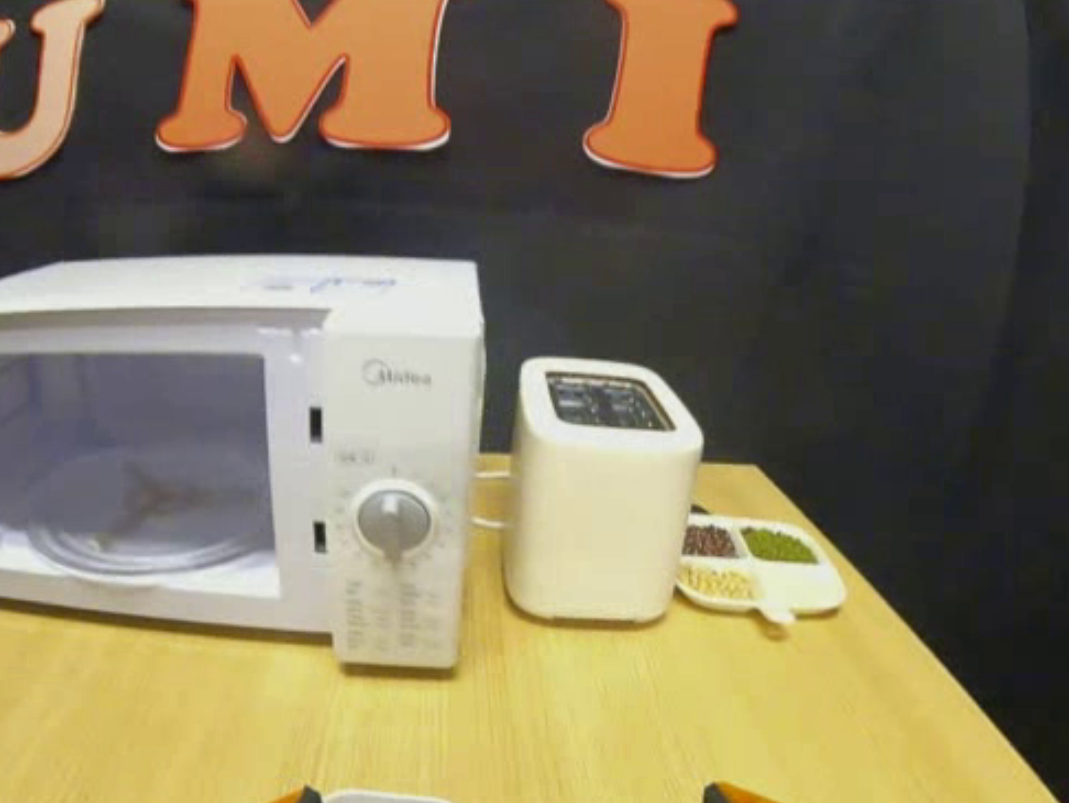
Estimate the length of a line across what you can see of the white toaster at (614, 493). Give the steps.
Actual span ≈ 11.5 cm
Endpoints: (513, 484), (689, 500)
Span in the image = √((689 - 513)² + (500 - 484)²) = 177 px
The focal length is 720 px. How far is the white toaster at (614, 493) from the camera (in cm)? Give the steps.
Distance from the camera = focal length × actual span / span in the image = 720 × 11.5 / 177 = 46.8 cm
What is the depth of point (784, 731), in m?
0.40
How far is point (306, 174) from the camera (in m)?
0.69
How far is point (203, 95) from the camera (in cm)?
63.0
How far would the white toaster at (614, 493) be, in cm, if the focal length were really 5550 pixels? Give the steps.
Distance from the camera = focal length × actual span / span in the image = 5550 × 11.5 / 177 = 360.6 cm
